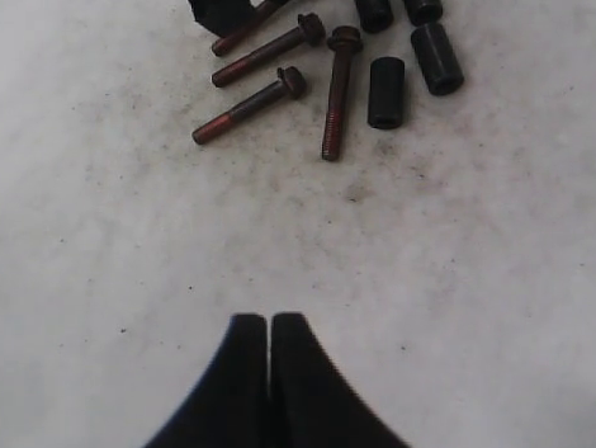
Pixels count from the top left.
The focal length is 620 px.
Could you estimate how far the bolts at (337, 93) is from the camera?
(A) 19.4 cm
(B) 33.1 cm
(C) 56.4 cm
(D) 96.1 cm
(B) 33.1 cm

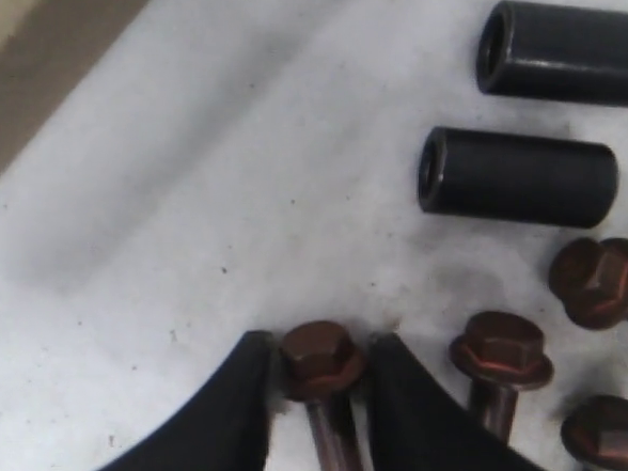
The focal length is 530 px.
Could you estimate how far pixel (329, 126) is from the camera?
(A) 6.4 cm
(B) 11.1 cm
(B) 11.1 cm

